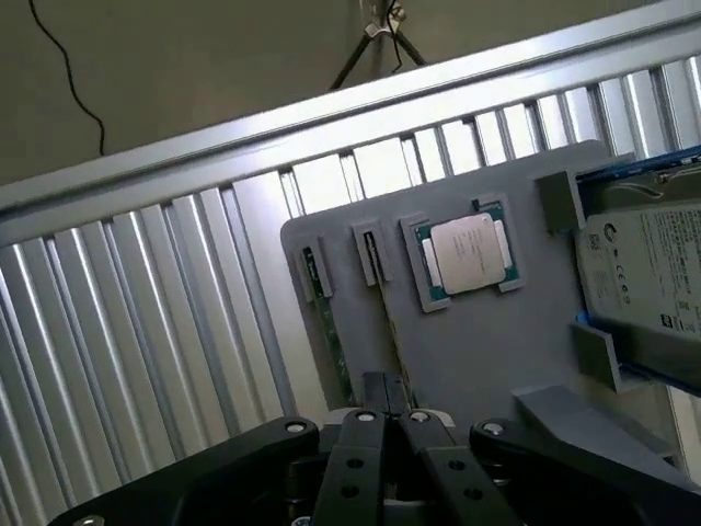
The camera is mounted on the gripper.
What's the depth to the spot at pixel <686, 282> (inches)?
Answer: 7.0 in
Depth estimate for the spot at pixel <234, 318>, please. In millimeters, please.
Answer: 281 mm
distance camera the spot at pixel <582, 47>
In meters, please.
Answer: 0.268 m
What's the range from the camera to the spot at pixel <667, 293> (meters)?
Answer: 0.191 m
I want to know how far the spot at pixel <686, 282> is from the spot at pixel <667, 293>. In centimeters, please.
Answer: 1.4 cm
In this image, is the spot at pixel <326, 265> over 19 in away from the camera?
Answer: No
